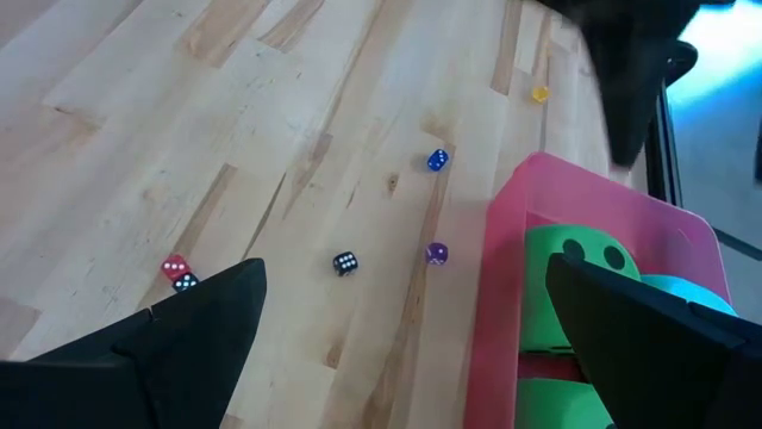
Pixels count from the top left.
To bring the purple die at (437, 254) horizontally closer to the red die at (175, 267), is moving it leftward in the image the wrong way?
no
Suppose someone exchanges the positions of the purple die at (437, 254) and the red die at (175, 267); where would the red die at (175, 267) sit relative to the purple die at (437, 254) in the photo, left or right?
right
